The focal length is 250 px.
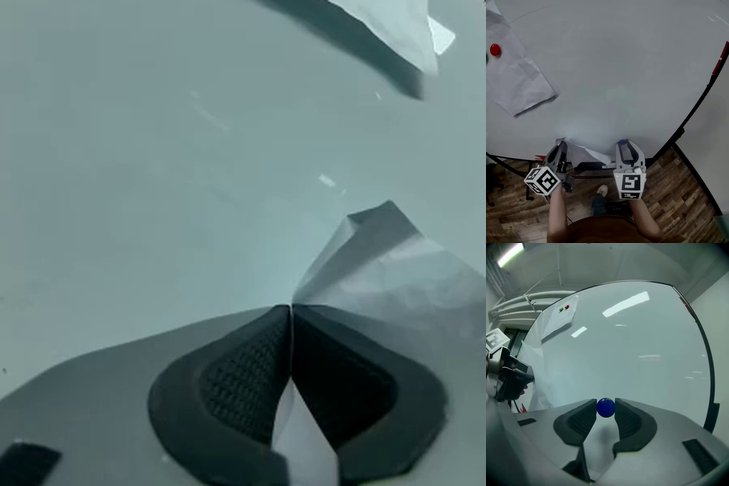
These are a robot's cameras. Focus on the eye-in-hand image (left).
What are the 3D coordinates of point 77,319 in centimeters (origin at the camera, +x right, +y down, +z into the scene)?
(-7.8, 3.8, 11.0)

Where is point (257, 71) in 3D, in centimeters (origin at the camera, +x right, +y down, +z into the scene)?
(0.5, -9.0, 10.9)

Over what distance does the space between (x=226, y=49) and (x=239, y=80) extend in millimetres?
19

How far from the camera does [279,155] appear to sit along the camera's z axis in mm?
121

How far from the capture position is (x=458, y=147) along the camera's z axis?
0.17 metres

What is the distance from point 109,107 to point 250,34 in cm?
8.2

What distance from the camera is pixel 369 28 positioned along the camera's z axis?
11.1 centimetres

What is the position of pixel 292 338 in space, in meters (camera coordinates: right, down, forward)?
(0.020, 0.041, 0.104)

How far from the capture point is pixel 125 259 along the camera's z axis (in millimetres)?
112

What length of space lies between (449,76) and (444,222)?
5.93 inches

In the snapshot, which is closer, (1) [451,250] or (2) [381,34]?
(2) [381,34]

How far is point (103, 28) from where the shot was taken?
86 mm

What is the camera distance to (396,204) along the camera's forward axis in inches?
5.92

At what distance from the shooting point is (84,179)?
0.329 feet

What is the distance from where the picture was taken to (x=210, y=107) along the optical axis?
107mm

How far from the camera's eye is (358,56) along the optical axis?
12.2 cm

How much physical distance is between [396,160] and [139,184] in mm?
163

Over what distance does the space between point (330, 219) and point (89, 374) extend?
17.3 centimetres

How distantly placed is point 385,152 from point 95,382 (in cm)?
23.8

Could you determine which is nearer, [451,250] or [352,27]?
[352,27]
